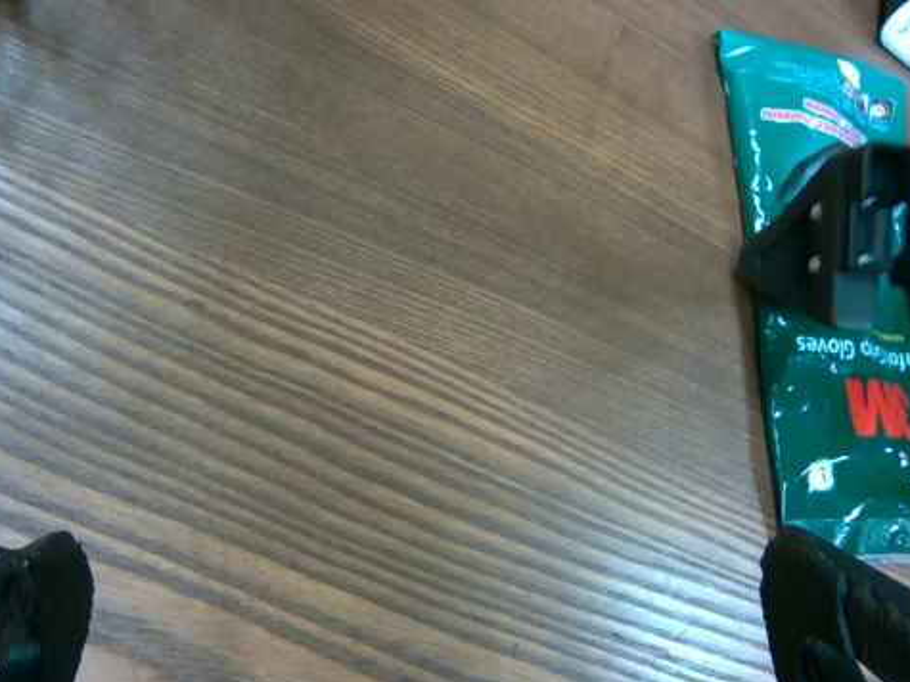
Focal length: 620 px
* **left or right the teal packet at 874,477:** right
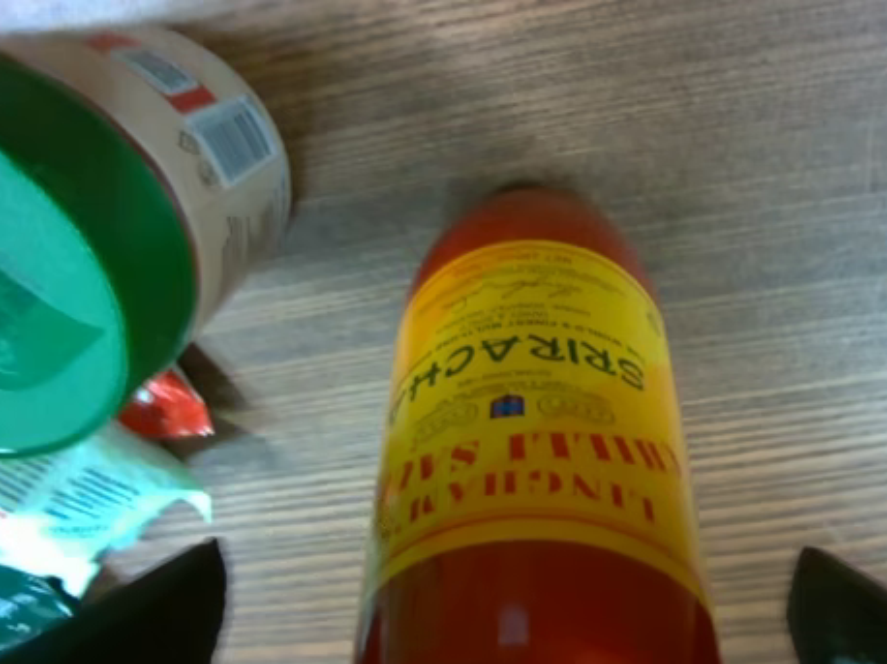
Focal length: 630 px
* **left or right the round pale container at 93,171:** left
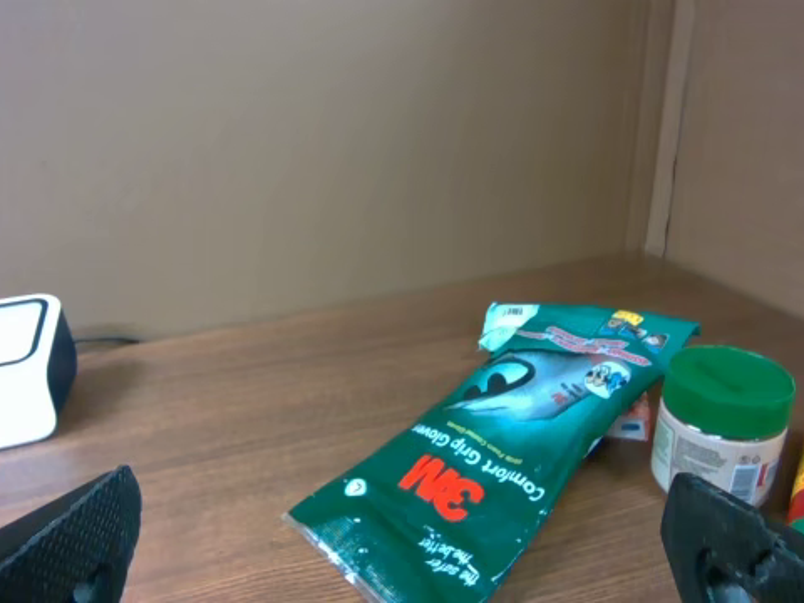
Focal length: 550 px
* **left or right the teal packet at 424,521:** right
